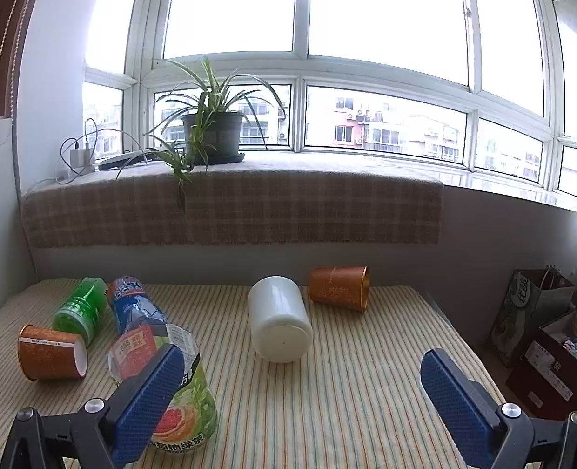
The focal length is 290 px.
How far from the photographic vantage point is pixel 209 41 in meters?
1.041

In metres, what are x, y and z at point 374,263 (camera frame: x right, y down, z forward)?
(0.170, 0.056, 0.545)

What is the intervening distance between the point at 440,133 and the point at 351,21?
71.2 cm

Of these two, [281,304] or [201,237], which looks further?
[201,237]

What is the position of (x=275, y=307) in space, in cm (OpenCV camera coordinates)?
(-1.5, 8.2, 31.6)

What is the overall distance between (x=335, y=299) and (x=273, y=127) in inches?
38.62

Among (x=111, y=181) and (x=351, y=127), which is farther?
(x=351, y=127)

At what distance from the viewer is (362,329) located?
382 millimetres

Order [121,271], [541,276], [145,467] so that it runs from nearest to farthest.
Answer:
1. [145,467]
2. [121,271]
3. [541,276]

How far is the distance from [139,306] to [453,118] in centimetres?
154.1

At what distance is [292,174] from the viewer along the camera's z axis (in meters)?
0.488

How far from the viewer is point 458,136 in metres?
1.255

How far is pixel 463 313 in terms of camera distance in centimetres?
60.6

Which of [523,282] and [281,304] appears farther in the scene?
[523,282]

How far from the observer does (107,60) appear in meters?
0.824

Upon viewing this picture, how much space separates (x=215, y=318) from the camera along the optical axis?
1.324ft

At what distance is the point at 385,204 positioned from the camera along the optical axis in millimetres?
509

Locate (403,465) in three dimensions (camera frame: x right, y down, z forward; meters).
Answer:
(0.103, 0.205, 0.180)

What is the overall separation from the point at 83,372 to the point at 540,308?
90.3 centimetres

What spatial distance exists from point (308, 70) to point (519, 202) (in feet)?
3.179

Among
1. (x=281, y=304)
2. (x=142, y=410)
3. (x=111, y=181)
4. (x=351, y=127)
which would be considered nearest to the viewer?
(x=142, y=410)

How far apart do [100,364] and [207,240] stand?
29.3 centimetres

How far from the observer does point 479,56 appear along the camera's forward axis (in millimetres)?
1064
